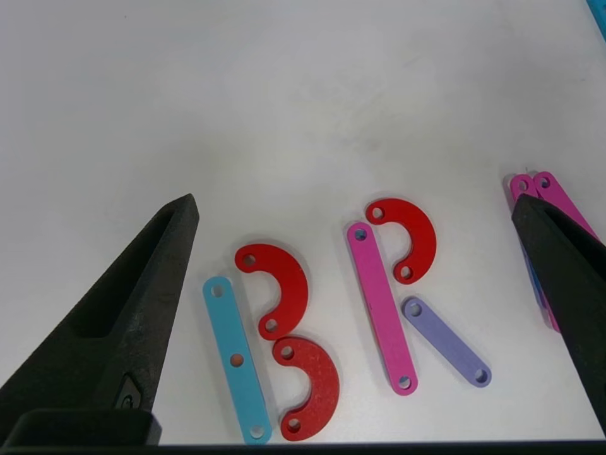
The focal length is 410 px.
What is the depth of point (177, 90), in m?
0.321
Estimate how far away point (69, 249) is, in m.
0.294
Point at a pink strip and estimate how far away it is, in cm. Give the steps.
Location: (374, 283)
Endpoints: (356, 222), (407, 394)
Span in the image = sqrt((407 - 356)^2 + (394 - 222)^2) = 179 px
Actual span ≈ 13.2 cm
Distance from the camera = focal length * actual span / span in the image = 410 * 13.2 / 179 = 30.2 cm
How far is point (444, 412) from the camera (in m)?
0.306
